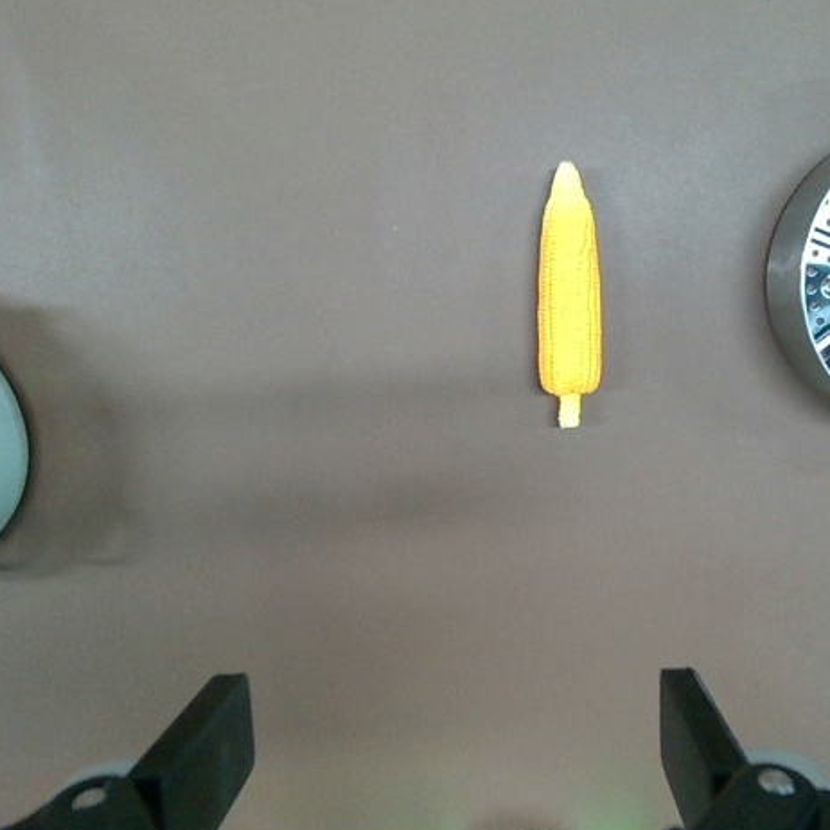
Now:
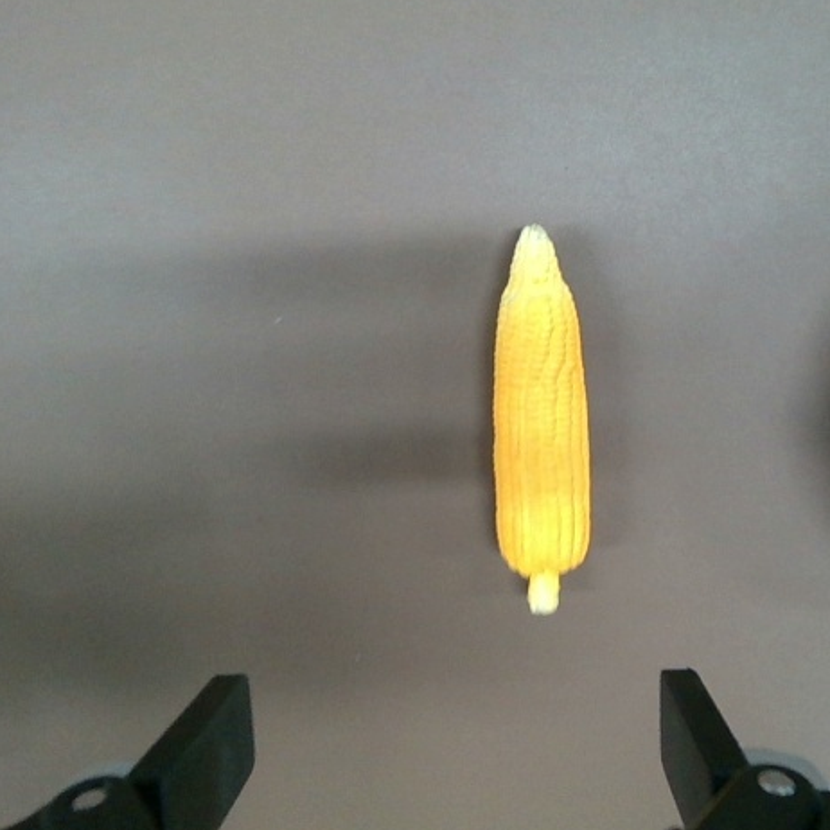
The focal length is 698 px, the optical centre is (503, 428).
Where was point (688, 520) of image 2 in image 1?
[667, 369]
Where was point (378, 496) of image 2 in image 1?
[455, 353]
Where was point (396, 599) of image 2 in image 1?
[464, 430]
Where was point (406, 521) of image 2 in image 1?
[474, 371]
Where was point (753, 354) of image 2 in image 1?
[707, 252]
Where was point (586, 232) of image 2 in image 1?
[598, 170]
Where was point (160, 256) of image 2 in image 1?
[322, 184]
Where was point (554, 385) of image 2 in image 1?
[579, 259]
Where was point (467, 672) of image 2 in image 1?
[512, 489]
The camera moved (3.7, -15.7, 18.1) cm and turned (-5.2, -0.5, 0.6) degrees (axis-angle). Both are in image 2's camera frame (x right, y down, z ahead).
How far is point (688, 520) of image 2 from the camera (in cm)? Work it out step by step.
In image 1: (667, 369)
Lens distortion: small
Corrected for the turn = (667, 369) rotated by (5.2, 0.5, -0.6) degrees = (674, 303)
Parallax in y = 303 - 520 = -217 px
Pixels from centre = 303 - 428 = -125 px
Depth = (focal length * move down - pixels from centre * move ahead) / parallax = (698 * (-15.7) - (-125) * 18.1) / (-217) = (-10958.6 - (-2262.5)) / (-217) = -8696.1 / (-217) = 40.1 cm
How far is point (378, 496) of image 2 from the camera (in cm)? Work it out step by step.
In image 1: (455, 353)
Lens distortion: small
Corrected for the turn = (455, 353) rotated by (5.2, 0.5, -0.6) degrees = (459, 289)
Parallax in y = 289 - 496 = -207 px
Pixels from centre = 289 - 428 = -139 px
Depth = (focal length * move down - pixels from centre * move ahead) / parallax = (698 * (-15.7) - (-139) * 18.1) / (-207) = (-10958.6 - (-2515.9)) / (-207) = -8442.7 / (-207) = 40.8 cm
